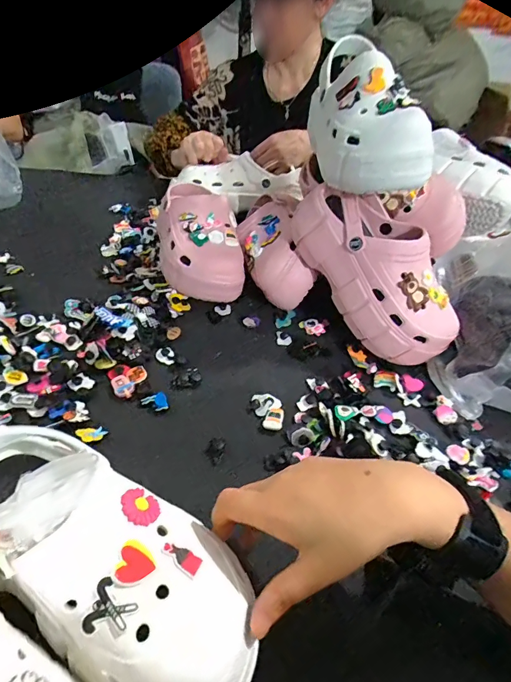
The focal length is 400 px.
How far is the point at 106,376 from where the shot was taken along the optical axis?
1.540ft

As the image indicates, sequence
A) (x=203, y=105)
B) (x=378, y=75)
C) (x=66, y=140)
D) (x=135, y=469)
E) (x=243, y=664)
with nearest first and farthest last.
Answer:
(x=243, y=664) → (x=135, y=469) → (x=378, y=75) → (x=203, y=105) → (x=66, y=140)

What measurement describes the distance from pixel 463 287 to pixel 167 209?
1.484 ft

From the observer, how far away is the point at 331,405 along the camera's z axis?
1.510 ft

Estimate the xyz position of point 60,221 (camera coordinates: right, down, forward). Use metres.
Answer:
(-0.363, -0.222, 0.742)

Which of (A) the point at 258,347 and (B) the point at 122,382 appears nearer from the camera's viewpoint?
(B) the point at 122,382

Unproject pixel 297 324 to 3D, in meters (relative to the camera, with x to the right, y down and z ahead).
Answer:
(0.061, -0.023, 0.575)

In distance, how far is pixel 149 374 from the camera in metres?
0.48

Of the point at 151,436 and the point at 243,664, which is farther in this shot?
the point at 151,436

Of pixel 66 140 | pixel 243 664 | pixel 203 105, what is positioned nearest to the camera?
pixel 243 664

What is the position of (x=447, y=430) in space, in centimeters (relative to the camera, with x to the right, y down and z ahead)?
(21.9, 10.2, 45.5)

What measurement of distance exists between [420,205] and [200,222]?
299 millimetres

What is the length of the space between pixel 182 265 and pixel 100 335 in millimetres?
141

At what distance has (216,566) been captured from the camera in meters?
0.27

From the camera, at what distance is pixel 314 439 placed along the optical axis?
422 millimetres

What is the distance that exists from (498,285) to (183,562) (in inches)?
19.59

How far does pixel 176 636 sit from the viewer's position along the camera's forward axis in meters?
0.23

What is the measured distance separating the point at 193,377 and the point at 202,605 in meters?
0.26

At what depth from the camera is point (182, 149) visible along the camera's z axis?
2.559ft

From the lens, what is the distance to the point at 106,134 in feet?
4.78

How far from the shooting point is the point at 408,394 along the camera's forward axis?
1.610 feet

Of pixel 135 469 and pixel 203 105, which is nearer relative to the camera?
pixel 135 469

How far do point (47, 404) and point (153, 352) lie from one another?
0.434 feet
